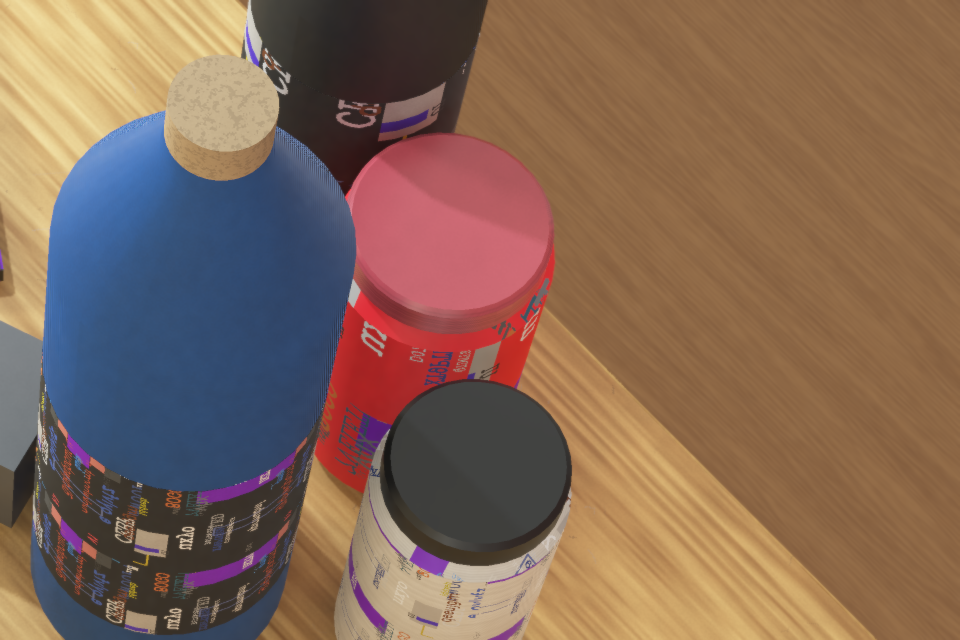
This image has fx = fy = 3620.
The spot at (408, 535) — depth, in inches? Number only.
44.1
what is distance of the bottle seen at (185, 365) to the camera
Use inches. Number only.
40.0
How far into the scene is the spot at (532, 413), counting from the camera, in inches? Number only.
44.6
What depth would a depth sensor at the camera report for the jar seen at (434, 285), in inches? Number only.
45.0
